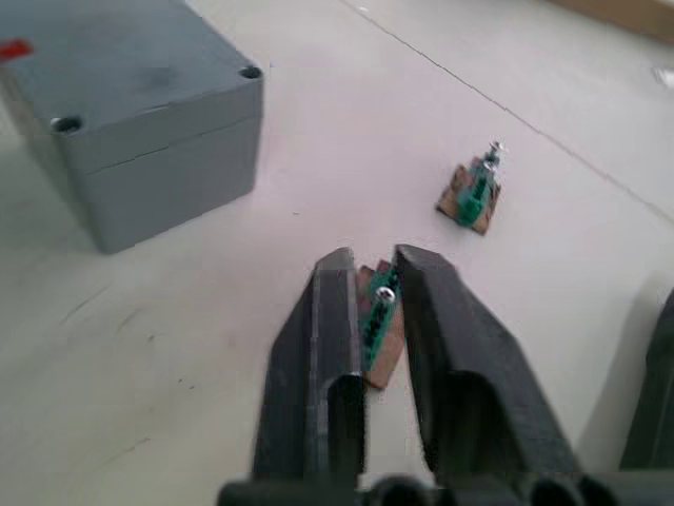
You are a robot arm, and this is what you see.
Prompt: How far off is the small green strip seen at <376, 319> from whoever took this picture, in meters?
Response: About 0.137m.

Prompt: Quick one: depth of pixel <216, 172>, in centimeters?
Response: Close to 16.2cm.

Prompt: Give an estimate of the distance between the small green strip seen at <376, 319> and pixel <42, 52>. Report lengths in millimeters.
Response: Best guess: 137mm.

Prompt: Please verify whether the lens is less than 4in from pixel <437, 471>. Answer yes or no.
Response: yes

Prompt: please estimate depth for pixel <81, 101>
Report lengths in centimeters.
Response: Estimated at 11.9cm.

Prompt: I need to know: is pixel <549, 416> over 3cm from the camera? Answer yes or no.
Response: yes

